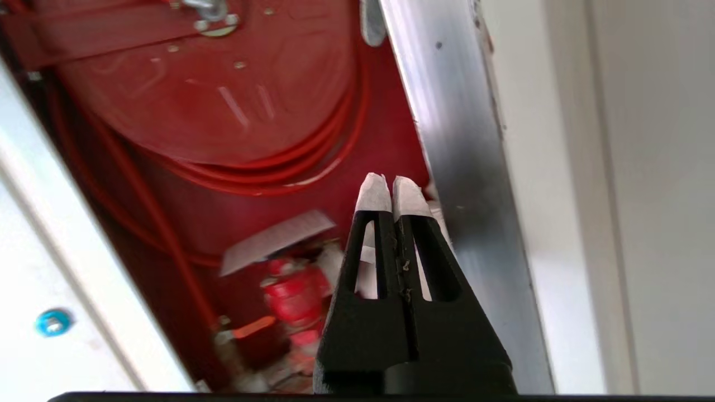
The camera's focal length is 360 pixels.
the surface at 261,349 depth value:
70 cm
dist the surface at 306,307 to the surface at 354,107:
36 cm
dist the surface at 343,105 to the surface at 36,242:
59 cm
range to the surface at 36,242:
63 cm
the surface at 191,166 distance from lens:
58 cm
